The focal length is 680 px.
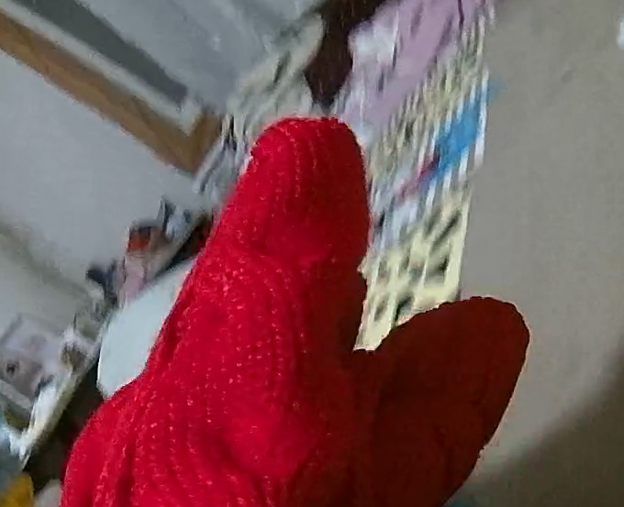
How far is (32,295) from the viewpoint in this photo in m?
2.37

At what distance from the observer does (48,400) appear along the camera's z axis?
1585mm

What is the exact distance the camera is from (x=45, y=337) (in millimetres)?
2221

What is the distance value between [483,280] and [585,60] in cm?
23.6

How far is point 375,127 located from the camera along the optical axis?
4.224 ft

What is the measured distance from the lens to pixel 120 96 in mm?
2051

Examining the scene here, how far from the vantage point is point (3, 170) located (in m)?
2.28

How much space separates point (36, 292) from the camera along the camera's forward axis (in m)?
2.39

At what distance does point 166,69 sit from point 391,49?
0.79 meters

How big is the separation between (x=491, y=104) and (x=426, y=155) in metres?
0.13

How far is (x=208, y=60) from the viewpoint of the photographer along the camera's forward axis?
1.81m

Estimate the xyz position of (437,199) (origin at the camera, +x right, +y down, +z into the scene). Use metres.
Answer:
(0.114, -0.051, 0.619)

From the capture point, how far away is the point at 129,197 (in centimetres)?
220.5

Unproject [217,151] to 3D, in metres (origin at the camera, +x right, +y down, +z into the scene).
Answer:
(-0.272, -0.303, 1.988)

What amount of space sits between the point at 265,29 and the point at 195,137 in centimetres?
47.7

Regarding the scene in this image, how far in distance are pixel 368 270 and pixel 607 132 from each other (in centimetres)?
31.3

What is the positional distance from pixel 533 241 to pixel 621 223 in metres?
0.08

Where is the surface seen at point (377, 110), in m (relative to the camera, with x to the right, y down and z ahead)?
(0.127, -0.277, 1.291)
